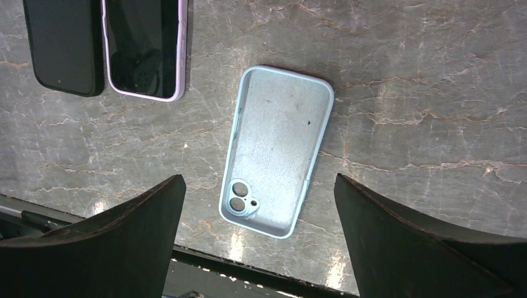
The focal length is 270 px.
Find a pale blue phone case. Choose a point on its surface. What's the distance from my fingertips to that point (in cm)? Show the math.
Where the fingertips would meet: at (258, 181), depth ≈ 14.9 cm
Pale blue phone case: at (276, 149), depth ≈ 23.9 cm
Ahead = object depth - fingertip depth = 23.9 - 14.9 = 9.0 cm
Right of the fingertips ≈ 1.5 cm
Down from the fingertips ≈ -1.7 cm
Distance = sqrt(ahead^2 + right^2 + down^2) = sqrt(9.0^2 + 1.5^2 + (-1.7)^2) = 9.3 cm
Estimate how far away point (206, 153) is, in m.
0.26
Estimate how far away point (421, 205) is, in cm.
22.1
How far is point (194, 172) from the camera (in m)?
0.27
